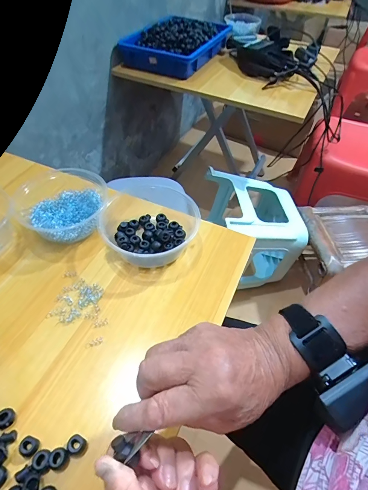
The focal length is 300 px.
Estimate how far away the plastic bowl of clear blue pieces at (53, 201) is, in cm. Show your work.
Edges: (11, 202), (106, 202)
True span ≈ 15.4 cm
Span in pixels = 106 − 11 = 95 px
Depth = focal length × true span / span in pixels = 300 × 15.4 / 95 = 48.6 cm
